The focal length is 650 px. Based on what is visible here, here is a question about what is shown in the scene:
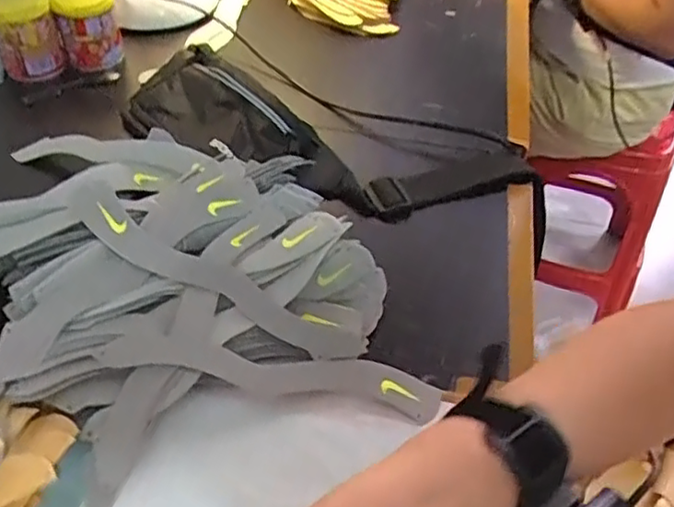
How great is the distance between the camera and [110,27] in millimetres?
772

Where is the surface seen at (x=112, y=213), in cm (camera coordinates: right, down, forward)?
(-16.4, -2.9, 47.9)

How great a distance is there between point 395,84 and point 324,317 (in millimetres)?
501

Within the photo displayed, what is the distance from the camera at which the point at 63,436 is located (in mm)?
399

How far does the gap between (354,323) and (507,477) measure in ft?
0.69

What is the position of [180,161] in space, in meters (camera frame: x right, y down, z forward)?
(-0.148, -0.087, 0.621)

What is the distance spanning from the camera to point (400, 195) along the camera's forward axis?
2.033ft

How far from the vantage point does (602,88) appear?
1165mm

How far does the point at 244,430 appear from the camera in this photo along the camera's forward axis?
1.411 ft

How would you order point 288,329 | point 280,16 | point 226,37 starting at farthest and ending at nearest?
1. point 280,16
2. point 226,37
3. point 288,329

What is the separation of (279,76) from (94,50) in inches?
8.64

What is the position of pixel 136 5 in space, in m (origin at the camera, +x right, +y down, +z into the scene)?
(-0.269, -0.333, 0.877)

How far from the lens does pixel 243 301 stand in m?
0.47

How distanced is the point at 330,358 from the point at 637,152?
997mm

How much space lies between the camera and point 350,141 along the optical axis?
702 mm

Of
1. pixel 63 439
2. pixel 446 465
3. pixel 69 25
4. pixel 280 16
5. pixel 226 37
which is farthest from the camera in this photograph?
pixel 280 16

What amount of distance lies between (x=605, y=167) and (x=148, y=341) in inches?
43.22

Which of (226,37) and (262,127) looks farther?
(226,37)

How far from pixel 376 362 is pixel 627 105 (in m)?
0.89

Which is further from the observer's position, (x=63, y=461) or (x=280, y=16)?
(x=280, y=16)

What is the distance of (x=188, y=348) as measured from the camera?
1.454 ft

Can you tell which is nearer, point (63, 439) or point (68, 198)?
point (63, 439)

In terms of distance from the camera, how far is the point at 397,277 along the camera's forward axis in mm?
646
